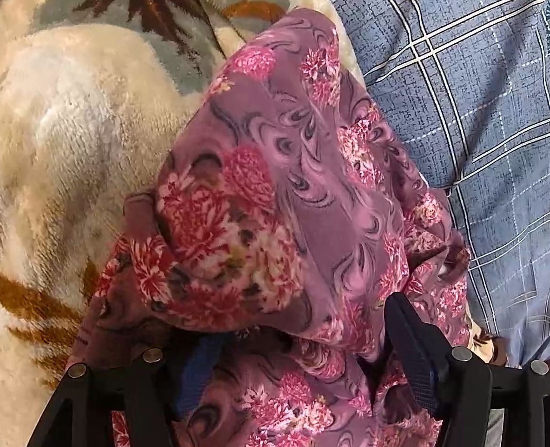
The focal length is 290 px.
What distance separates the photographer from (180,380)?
0.073m

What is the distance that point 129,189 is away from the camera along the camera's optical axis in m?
0.118

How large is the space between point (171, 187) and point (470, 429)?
0.325 feet

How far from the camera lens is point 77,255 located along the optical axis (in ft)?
0.326

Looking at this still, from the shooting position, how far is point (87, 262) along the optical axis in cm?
10.4

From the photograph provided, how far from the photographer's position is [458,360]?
0.222 feet

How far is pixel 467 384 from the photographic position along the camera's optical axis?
0.057m

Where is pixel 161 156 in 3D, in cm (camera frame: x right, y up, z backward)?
(-5.6, 3.2, -13.0)

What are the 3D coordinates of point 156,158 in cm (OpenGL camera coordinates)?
(-5.8, 3.1, -12.7)

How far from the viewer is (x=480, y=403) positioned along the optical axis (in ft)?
0.160

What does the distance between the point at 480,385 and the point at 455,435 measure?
0.067 ft

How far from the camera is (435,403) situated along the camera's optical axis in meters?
0.062

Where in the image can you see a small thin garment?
(283, 202)
